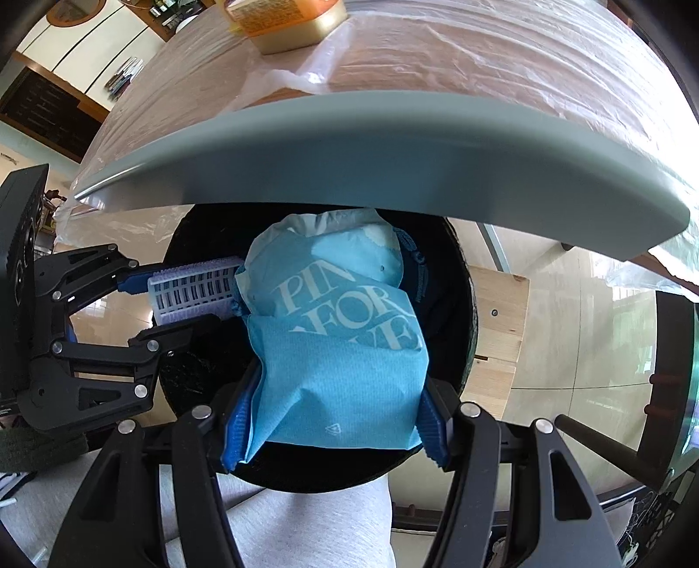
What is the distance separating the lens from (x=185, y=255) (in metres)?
0.186

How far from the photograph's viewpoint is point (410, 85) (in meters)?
0.067

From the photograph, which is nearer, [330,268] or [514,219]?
[514,219]

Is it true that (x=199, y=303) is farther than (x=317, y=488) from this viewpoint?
Yes

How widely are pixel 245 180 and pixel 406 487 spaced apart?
98.1 centimetres

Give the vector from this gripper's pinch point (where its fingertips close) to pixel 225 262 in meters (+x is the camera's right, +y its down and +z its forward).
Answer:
(-0.073, -0.058, 0.034)

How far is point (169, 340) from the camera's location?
0.404 feet

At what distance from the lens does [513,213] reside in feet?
0.199

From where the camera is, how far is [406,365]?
0.289 feet

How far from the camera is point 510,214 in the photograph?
0.062 meters

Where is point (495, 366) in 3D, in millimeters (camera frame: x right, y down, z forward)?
(226, 102, 327)

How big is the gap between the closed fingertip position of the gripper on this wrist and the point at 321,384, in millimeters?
44

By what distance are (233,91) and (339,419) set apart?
15.2 cm

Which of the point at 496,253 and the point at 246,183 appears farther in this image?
the point at 496,253

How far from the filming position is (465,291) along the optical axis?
0.118m

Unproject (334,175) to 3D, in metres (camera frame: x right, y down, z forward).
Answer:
(-0.001, -0.034, 0.071)

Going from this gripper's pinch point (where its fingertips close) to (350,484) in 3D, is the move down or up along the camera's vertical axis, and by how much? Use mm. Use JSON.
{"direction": "down", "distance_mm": 71}

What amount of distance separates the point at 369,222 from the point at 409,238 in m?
0.025

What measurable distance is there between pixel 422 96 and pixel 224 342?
0.191 meters

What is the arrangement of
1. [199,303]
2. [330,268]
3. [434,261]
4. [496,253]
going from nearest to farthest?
[330,268], [434,261], [199,303], [496,253]

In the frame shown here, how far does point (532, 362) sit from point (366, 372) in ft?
2.939

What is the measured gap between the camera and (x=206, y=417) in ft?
0.226

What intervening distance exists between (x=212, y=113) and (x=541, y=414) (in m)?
1.053

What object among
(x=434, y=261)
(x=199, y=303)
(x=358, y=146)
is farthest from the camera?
(x=199, y=303)

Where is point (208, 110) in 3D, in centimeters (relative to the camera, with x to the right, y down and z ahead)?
(-6.4, -9.1, 9.9)

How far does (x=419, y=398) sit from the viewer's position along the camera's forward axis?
0.287 ft

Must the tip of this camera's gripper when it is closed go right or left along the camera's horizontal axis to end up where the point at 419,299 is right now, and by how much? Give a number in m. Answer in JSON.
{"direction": "right", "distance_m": 0.041}
